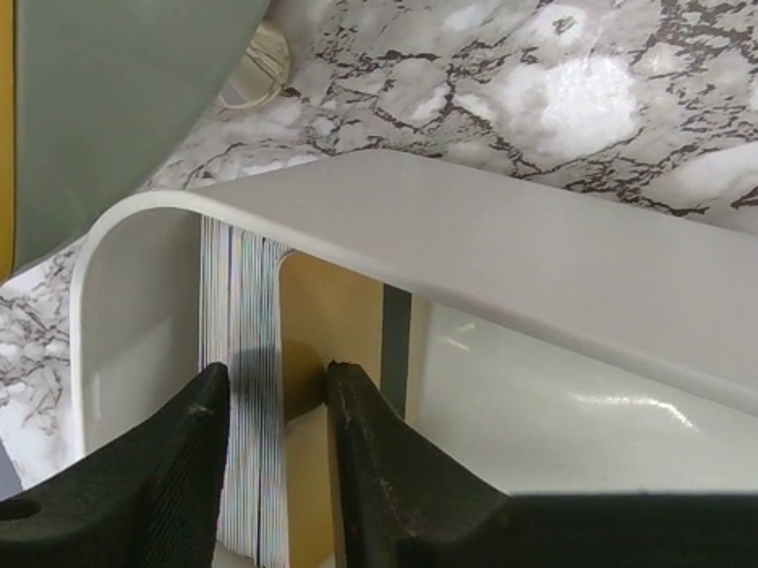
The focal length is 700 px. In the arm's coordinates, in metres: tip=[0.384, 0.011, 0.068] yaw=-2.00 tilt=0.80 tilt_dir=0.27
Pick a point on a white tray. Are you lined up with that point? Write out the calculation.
White tray: at (666, 353)
Going straight down, the gripper lands at: (278, 377)
Offset right in the image ≈ 0.074 m
Offset up in the image ≈ 0.028 m
Image right, in the arm's axes = (cos(yaw), sin(yaw)) = (cos(-2.00), sin(-2.00)) = (-0.416, -0.909)
Image up, in the arm's axes = (-sin(yaw), cos(yaw)) = (0.909, -0.416)
Move = offset right × image right + offset up × image up = 0.074 × (-0.416, -0.909) + 0.028 × (0.909, -0.416) = (-0.005, -0.079) m
New position = tip + move = (0.384, 0.011) + (-0.005, -0.079) = (0.379, -0.068) m
Distance to move = √((-0.005)² + (-0.079)²) = 0.079 m
Lined up (within 0.02 m)? 0.079 ≥ 0.02, so no
